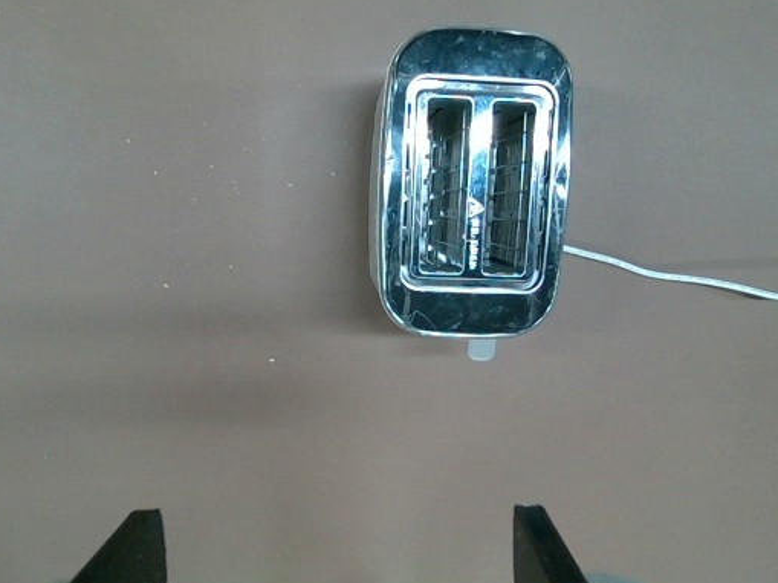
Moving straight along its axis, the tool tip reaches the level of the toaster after 32.8 cm.
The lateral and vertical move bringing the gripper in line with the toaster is 9.2 cm right and 8.4 cm up.
